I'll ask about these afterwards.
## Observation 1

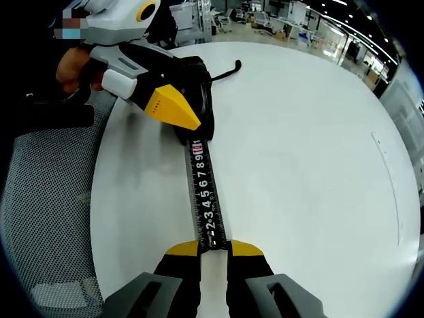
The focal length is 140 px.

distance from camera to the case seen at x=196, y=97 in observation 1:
13 centimeters
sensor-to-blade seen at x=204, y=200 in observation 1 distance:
12 centimeters
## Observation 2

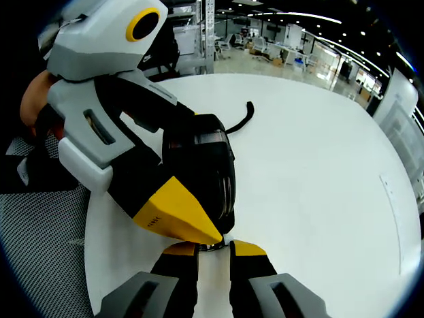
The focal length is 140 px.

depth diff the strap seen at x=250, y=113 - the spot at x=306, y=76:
-256 centimeters
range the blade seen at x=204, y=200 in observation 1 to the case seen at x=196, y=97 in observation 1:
10 centimeters
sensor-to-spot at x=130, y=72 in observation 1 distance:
9 centimeters
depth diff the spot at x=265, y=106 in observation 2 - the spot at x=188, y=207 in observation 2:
20 centimeters
